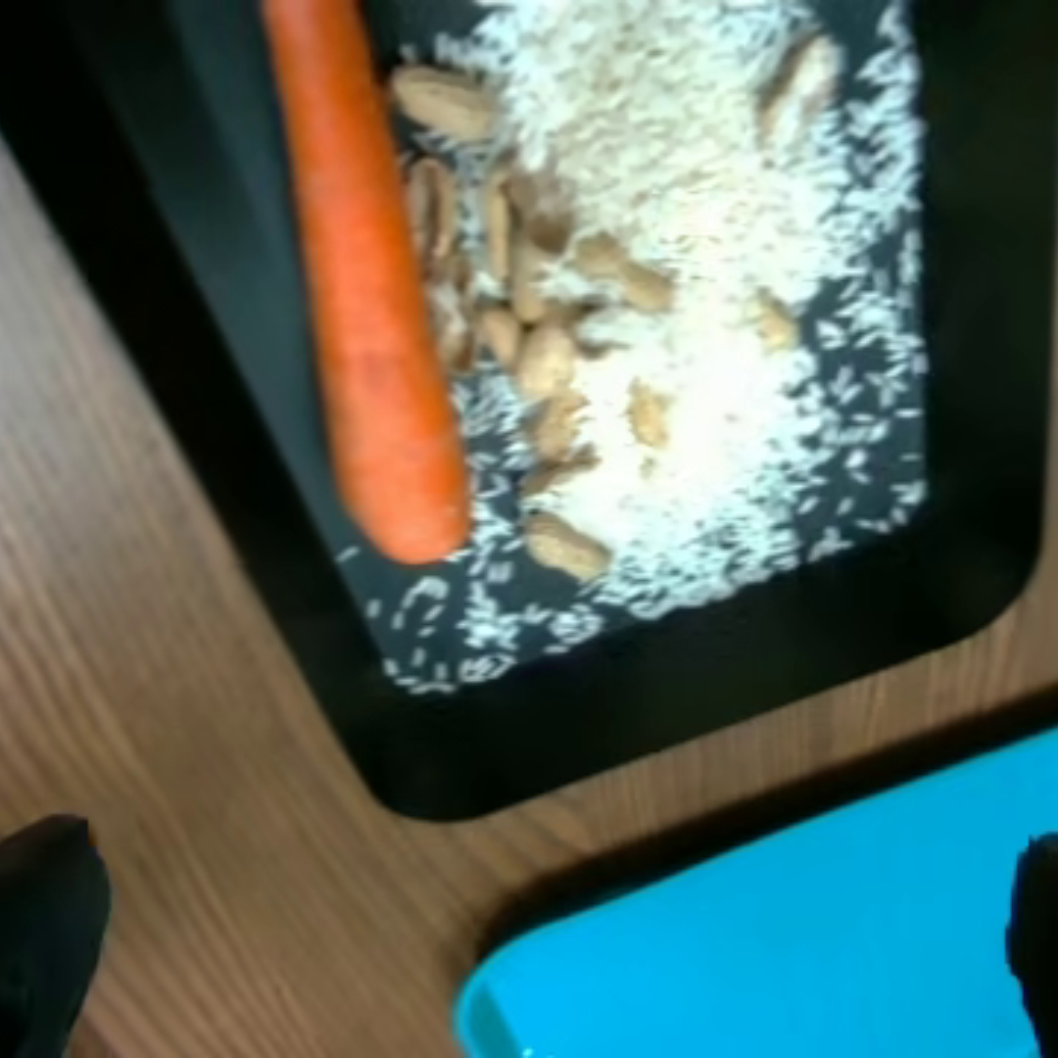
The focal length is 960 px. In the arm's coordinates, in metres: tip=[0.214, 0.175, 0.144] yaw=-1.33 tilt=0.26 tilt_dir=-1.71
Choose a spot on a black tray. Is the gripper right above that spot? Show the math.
Black tray: pixel (498, 733)
Going straight down, the gripper lands at: (414, 384)
Error right in the image ≈ 0.018 m
Error up in the image ≈ -0.112 m
Image right, in the arm's axes = (cos(yaw), sin(yaw)) = (cos(-1.33), sin(-1.33)) = (0.238, -0.971)
Image up, in the arm's axes = (-sin(yaw), cos(yaw)) = (0.971, 0.238)
Move = error right · image right + error up · image up = 0.018 · (0.238, -0.971) + (-0.112) · (0.971, 0.238) = (-0.104, -0.044) m
Target = tip + move = (0.214, 0.175) + (-0.104, -0.044) = (0.110, 0.131) m
Distance to move = √((-0.104)² + (-0.044)²) = 0.113 m
Lined up (within 0.02 m)? 0.113 ≥ 0.02, so no
